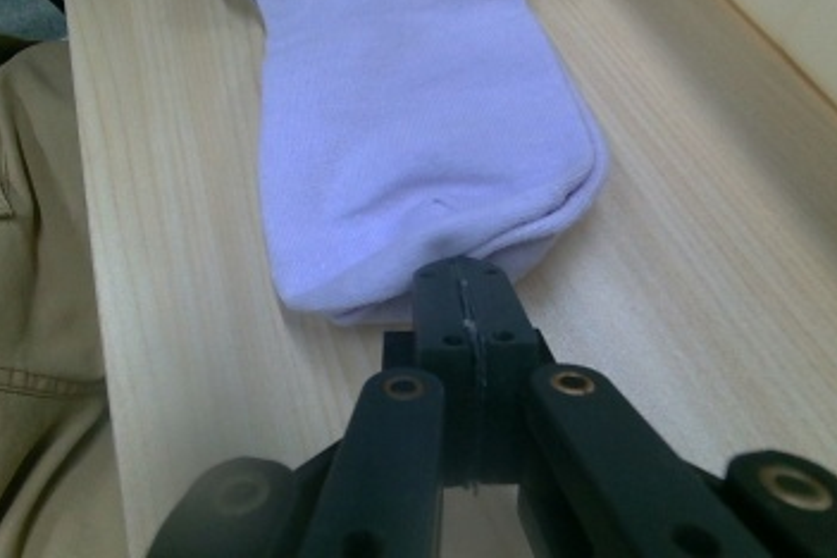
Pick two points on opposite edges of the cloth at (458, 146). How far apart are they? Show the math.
Actual size ≈ 8.7 cm
Edges: (261, 156), (602, 140)
Apparent size = sqrt((602 - 261)^2 + (156 - 140)^2) = 341 px
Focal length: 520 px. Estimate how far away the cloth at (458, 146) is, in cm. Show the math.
Depth = focal length * actual size / apparent size = 520 * 8.7 / 341 = 13.3 cm
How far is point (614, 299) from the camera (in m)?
0.119
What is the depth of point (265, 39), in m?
0.172
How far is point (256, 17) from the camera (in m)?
0.178
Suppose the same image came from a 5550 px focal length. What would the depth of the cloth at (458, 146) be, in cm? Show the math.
Depth = focal length * actual size / apparent size = 5550 * 8.7 / 341 = 141.6 cm
